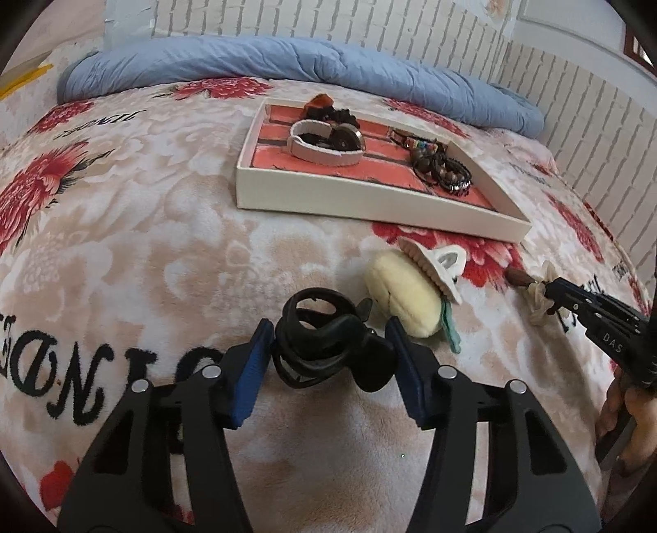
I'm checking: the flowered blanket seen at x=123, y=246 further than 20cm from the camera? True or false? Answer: false
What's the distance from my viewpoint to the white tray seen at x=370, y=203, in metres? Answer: It's 0.189m away.
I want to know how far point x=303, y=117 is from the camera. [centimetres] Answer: Approximately 27.7cm.
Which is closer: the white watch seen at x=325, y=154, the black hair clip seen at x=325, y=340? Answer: The black hair clip is closest.
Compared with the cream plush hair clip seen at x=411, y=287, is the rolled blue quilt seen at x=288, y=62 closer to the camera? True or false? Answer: false
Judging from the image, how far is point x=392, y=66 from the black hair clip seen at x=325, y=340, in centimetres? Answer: My estimate is 91.0cm.
